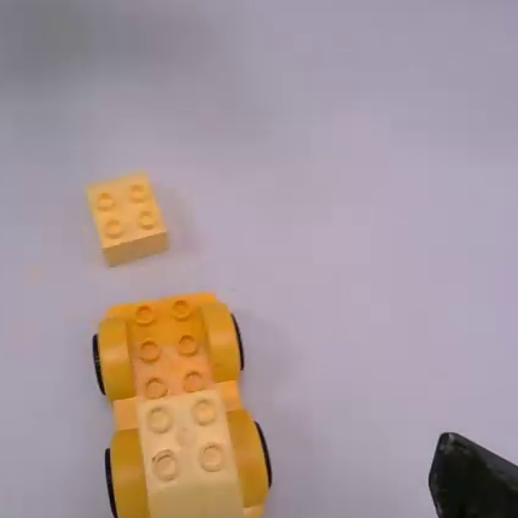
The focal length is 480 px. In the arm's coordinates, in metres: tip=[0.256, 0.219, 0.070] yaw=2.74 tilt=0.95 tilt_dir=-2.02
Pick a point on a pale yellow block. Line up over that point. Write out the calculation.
Pale yellow block: pixel (191, 466)
Where the gripper would land: (190, 494)
Gap right in the picture ≈ 0.001 m
Gap up in the picture ≈ 0.009 m
Picture right, in the arm's axes = (cos(yaw), sin(yaw)) = (cos(2.74), sin(2.74)) = (-0.920, 0.391)
Picture up, in the arm's axes = (-sin(yaw), cos(yaw)) = (-0.391, -0.920)
Move = gap right × picture right + gap up × picture up = 0.001 × (-0.920, 0.391) + 0.009 × (-0.391, -0.920) = (-0.004, -0.008) m
Target = tip + move = (0.256, 0.219) + (-0.004, -0.008) = (0.252, 0.211) m
Length of the move = √((-0.004)² + (-0.008)²) = 0.009 m
Lined up before moving (within 0.02 m)? 0.009 < 0.02, so yes
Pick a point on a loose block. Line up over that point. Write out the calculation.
Loose block: pixel (127, 219)
Where the gripper would land: (190, 494)
Gap right in the picture ≈ -0.029 m
Gap up in the picture ≈ 0.122 m
Picture right, in the arm's axes = (cos(yaw), sin(yaw)) = (cos(2.74), sin(2.74)) = (-0.920, 0.391)
Picture up, in the arm's axes = (-sin(yaw), cos(yaw)) = (-0.391, -0.920)
Move = gap right × picture right + gap up × picture up = -0.029 × (-0.920, 0.391) + 0.122 × (-0.391, -0.920) = (-0.021, -0.124) m
Target = tip + move = (0.256, 0.219) + (-0.021, -0.124) = (0.235, 0.095) m
Length of the move = √((-0.021)² + (-0.124)²) = 0.126 m
Lined up before moving (within 0.02 m)? 0.126 ≥ 0.02, so no
